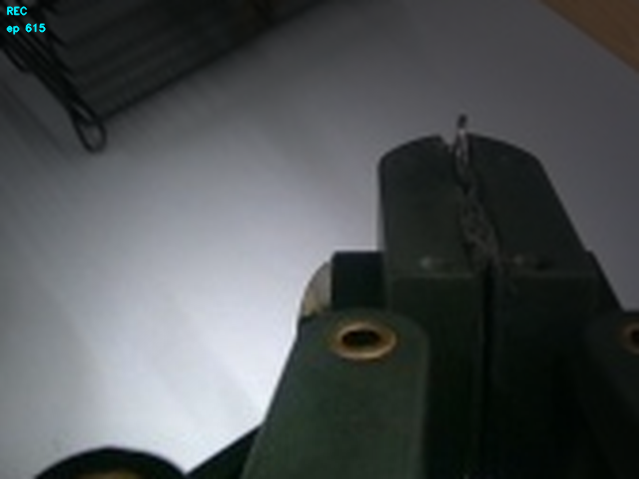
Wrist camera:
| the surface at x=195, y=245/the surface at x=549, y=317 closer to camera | the surface at x=549, y=317 |
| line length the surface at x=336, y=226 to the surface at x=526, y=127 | 11.7 centimetres |
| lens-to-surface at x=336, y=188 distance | 38.0 centimetres |
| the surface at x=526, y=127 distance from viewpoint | 40.9 centimetres |
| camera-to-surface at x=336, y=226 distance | 36.8 centimetres |
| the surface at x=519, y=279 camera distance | 7.8 centimetres |
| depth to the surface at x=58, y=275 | 34.6 centimetres |
